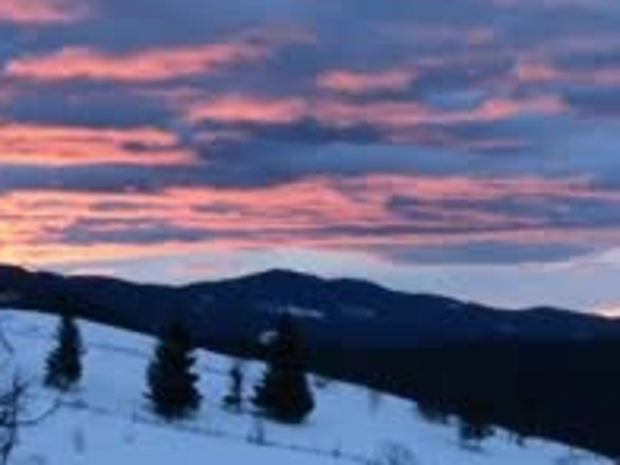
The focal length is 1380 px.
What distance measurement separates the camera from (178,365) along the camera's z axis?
75.2 meters

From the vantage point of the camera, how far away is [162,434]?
213ft

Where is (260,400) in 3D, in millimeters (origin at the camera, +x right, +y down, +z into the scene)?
(-2758, 9673, 79906)

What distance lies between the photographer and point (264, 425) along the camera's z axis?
3049 inches

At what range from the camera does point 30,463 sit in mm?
50537

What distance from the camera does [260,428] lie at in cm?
7261

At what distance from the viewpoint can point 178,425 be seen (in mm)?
71688

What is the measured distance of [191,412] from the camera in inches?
2955

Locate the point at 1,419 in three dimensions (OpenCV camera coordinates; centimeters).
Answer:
(-505, 308, 2322)

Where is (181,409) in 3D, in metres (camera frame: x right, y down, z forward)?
(-6.76, 9.47, 74.39)

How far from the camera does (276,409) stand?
7940 cm

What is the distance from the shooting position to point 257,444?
66.2 m
